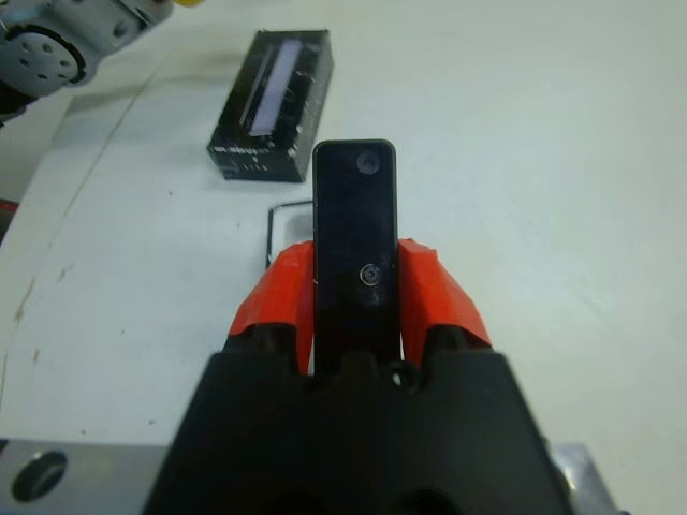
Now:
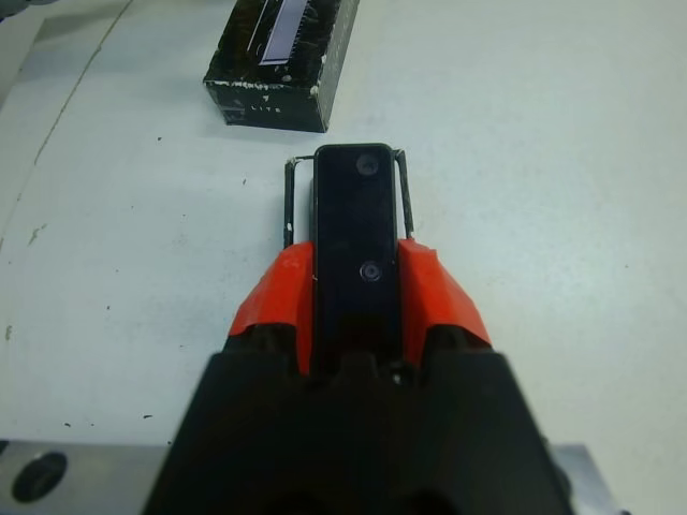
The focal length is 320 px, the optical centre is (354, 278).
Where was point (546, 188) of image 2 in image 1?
[484, 220]
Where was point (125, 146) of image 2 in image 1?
[141, 200]
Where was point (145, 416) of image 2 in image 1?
[150, 422]
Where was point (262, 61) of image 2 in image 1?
[251, 133]
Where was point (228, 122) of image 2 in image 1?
[226, 178]
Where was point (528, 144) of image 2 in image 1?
[468, 186]
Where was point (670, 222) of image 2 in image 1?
[589, 242]
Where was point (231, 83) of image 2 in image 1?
[228, 149]
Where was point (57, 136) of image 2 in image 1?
[84, 194]
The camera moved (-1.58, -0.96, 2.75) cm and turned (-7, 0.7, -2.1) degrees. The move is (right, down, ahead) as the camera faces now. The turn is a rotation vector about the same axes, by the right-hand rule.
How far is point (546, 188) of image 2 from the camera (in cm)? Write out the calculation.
Same point in image 1: (484, 220)
Lens distortion: small
Corrected for the turn = (484, 220) rotated by (7, -0.7, 2.1) degrees = (486, 184)
Parallax in x = 486 - 546 = -60 px
Pixels from centre = 486 - 354 = 132 px
Depth = (focal length * move right - pixels from centre * move ahead) / parallax = (320 * (-1.58) - 132 * 2.75) / (-60) = (-505.6 - 363) / (-60) = -868.6 / (-60) = 14.5 cm
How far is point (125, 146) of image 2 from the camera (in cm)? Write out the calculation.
Same point in image 1: (141, 200)
Lens distortion: small
Corrected for the turn = (141, 200) rotated by (7, -0.7, 2.1) degrees = (130, 148)
Parallax in x = 130 - 125 = 5 px, too small to triangulate
Depth by eye ~ 16.6 cm
